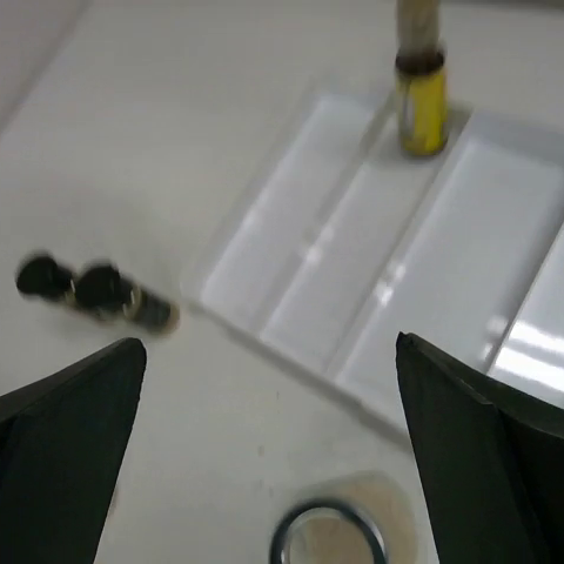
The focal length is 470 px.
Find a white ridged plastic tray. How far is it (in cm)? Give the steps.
Position in the image: (507, 247)
Edge pixels: (378, 415), (479, 113)
Size in the image = sqrt((479 - 378)^2 + (415 - 113)^2) = 318 px
Real size: about 26.9 cm
Depth = focal length * real size / size in the image = 470 * 26.9 / 318 = 39.8 cm
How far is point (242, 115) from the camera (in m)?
0.514
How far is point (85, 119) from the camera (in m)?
0.589
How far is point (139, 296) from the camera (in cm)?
38.6
